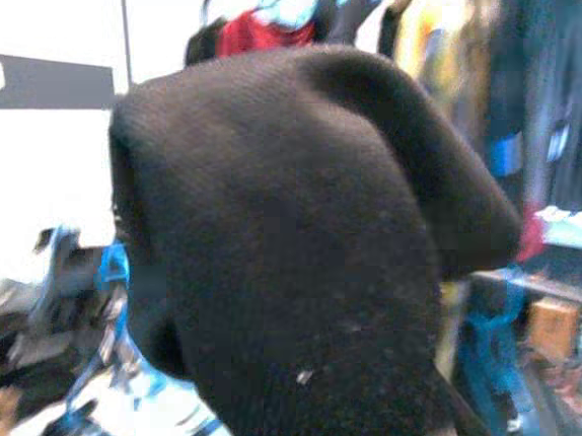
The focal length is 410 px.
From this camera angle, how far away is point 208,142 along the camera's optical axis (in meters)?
0.06

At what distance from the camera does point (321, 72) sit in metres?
0.07

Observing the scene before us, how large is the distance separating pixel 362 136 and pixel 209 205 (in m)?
0.03

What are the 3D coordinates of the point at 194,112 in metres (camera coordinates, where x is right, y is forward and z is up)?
(-0.015, 0.062, 0.016)

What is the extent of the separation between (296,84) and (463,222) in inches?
1.70

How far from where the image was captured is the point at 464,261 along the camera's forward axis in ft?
0.29

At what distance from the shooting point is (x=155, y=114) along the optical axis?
61 millimetres

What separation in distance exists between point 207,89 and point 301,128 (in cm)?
1.6

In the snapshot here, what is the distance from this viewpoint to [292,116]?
0.200ft

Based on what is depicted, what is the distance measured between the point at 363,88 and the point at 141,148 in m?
0.04

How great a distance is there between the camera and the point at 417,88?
0.07m

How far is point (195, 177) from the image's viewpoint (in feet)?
0.20

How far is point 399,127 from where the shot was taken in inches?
2.88

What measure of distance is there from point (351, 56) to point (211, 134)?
2.6 cm

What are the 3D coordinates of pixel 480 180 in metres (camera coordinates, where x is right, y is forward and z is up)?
(0.037, 0.078, 0.007)

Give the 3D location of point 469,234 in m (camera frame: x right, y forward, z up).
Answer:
(0.036, 0.082, -0.003)

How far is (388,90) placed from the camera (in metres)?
0.07
